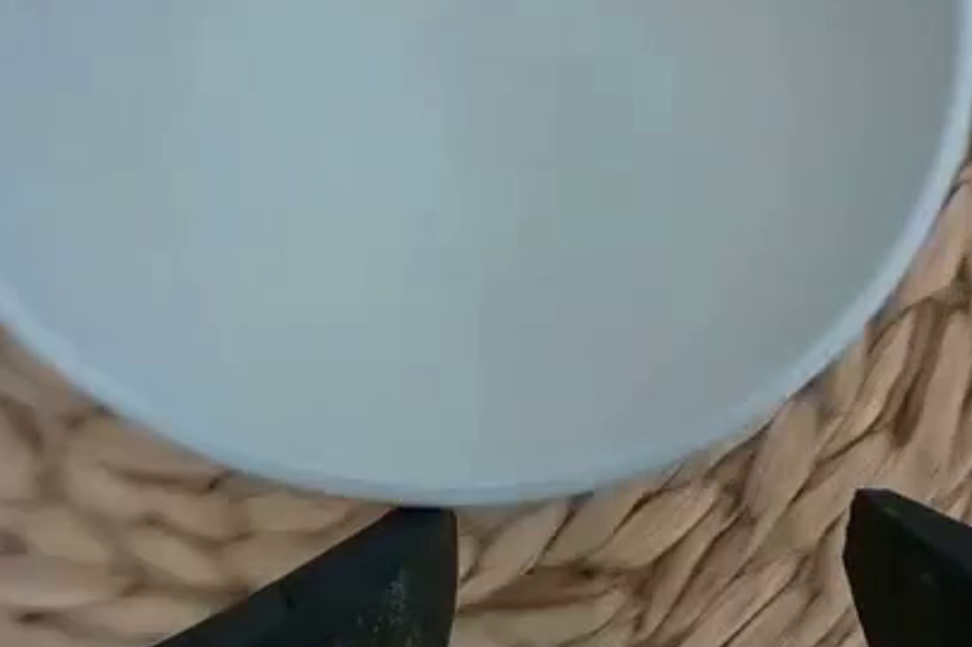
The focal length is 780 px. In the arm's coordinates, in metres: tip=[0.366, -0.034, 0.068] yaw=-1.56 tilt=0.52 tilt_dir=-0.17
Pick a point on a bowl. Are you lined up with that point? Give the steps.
Bowl: pixel (441, 212)
Going straight down, the gripper lands at: (607, 505)
Gap right in the image: about -0.033 m
Gap up in the image: about 0.050 m
Image right, in the arm's axes = (cos(yaw), sin(yaw)) = (cos(-1.56), sin(-1.56)) = (0.011, -1.000)
Image up, in the arm's axes = (-sin(yaw), cos(yaw)) = (1.000, 0.011)
Move = gap right * image right + gap up * image up = -0.033 * (0.011, -1.000) + 0.050 * (1.000, 0.011) = (0.050, 0.034) m
Target = tip + move = (0.366, -0.034) + (0.050, 0.034) = (0.416, 0.000) m
Distance to move = sqrt(0.050^2 + 0.034^2) = 0.060 m
Lined up (within 0.02 m)? 0.060 >= 0.02, so no
